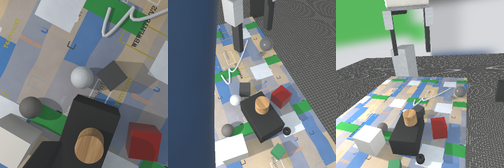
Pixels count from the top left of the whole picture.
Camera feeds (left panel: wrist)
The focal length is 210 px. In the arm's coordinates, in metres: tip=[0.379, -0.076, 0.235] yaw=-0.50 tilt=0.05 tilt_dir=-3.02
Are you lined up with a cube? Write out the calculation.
Cube: pixel (112, 76)
Going straight down, the gripper lands at: (115, 92)
Offset right in the picture ~ -0.009 m
Offset up in the picture ~ 0.033 m
Picture right, in the arm's axes = (cos(yaw), sin(yaw)) = (cos(-0.50), sin(-0.50)) = (0.878, -0.479)
Picture up, in the arm's axes = (-sin(yaw), cos(yaw)) = (0.479, 0.878)
Move = offset right * picture right + offset up * picture up = -0.009 * (0.878, -0.479) + 0.033 * (0.479, 0.878) = (0.008, 0.033) m
Target = tip + move = (0.379, -0.076) + (0.008, 0.033) = (0.387, -0.043) m
Length of the move = sqrt(0.008**2 + 0.033**2) = 0.034 m
Lined up (within 0.02 m)? 0.034 >= 0.02, so no
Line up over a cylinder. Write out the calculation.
Cylinder: pixel (90, 146)
Going straight down, the gripper lands at: (115, 92)
Offset right in the picture ~ -0.040 m
Offset up in the picture ~ -0.063 m
Picture right, in the arm's axes = (cos(yaw), sin(yaw)) = (cos(-0.50), sin(-0.50)) = (0.878, -0.479)
Picture up, in the arm's axes = (-sin(yaw), cos(yaw)) = (0.479, 0.878)
Move = offset right * picture right + offset up * picture up = -0.040 * (0.878, -0.479) + (-0.063) * (0.479, 0.878) = (-0.065, -0.036) m
Target = tip + move = (0.379, -0.076) + (-0.065, -0.036) = (0.314, -0.112) m
Length of the move = sqrt((-0.065)**2 + (-0.036)**2) = 0.074 m
Lined up already (within 0.02 m)? 0.074 >= 0.02, so no
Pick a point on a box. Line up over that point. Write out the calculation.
Box: pixel (79, 121)
Going straight down, the gripper lands at: (115, 92)
Offset right in the picture ~ -0.059 m
Offset up in the picture ~ -0.039 m
Picture right, in the arm's axes = (cos(yaw), sin(yaw)) = (cos(-0.50), sin(-0.50)) = (0.878, -0.479)
Picture up, in the arm's axes = (-sin(yaw), cos(yaw)) = (0.479, 0.878)
Move = offset right * picture right + offset up * picture up = -0.059 * (0.878, -0.479) + (-0.039) * (0.479, 0.878) = (-0.070, -0.006) m
Target = tip + move = (0.379, -0.076) + (-0.070, -0.006) = (0.309, -0.082) m
Length of the move = sqrt((-0.070)**2 + (-0.006)**2) = 0.070 m
Lined up already (within 0.02 m)? 0.070 >= 0.02, so no
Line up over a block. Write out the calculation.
Block: pixel (9, 140)
Going straight down, the gripper lands at: (115, 92)
Offset right in the picture ~ -0.171 m
Offset up in the picture ~ -0.073 m
Picture right, in the arm's axes = (cos(yaw), sin(yaw)) = (cos(-0.50), sin(-0.50)) = (0.878, -0.479)
Picture up, in the arm's axes = (-sin(yaw), cos(yaw)) = (0.479, 0.878)
Move = offset right * picture right + offset up * picture up = -0.171 * (0.878, -0.479) + (-0.073) * (0.479, 0.878) = (-0.185, 0.018) m
Target = tip + move = (0.379, -0.076) + (-0.185, 0.018) = (0.194, -0.058) m
Length of the move = sqrt((-0.185)**2 + 0.018**2) = 0.186 m
Lined up already (within 0.02 m)? 0.186 >= 0.02, so no
